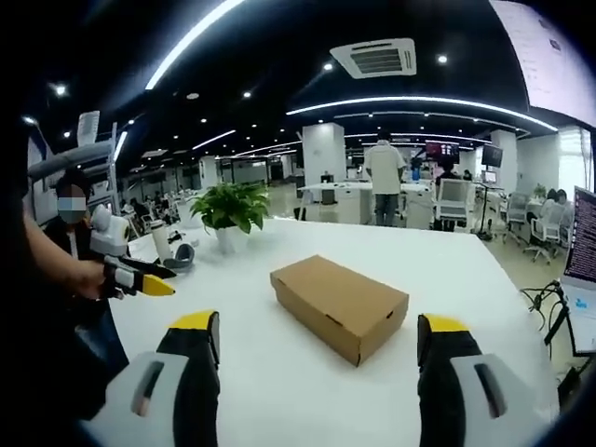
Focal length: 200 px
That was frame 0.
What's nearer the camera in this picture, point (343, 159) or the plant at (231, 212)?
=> That would be the plant at (231, 212).
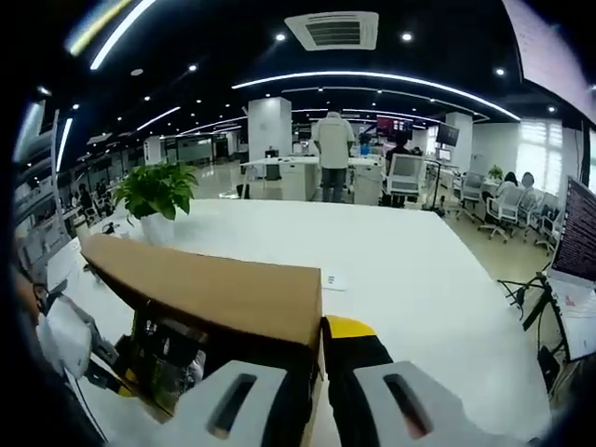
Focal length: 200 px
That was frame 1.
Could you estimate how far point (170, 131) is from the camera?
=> 4.83 metres, roughly.
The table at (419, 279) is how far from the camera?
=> That's 0.43 metres.
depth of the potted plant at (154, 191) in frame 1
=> Somewhere near 0.50 metres.
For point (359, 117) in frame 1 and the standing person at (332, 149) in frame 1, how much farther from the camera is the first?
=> Just about 2.98 metres.
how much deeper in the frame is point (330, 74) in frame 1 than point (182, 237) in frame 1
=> About 2.35 metres.
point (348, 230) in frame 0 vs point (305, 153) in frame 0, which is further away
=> Point (305, 153) in frame 0 is further away.
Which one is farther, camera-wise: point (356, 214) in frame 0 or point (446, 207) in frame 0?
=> Point (356, 214) in frame 0 is the farther one.
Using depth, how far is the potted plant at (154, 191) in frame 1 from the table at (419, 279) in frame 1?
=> Estimated: 0.85 metres.
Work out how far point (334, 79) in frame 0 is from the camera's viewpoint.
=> The camera is 2.77 metres from point (334, 79) in frame 0.
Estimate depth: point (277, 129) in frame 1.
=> It's roughly 4.99 metres from the lens.
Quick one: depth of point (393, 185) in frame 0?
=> It's 2.55 metres away.
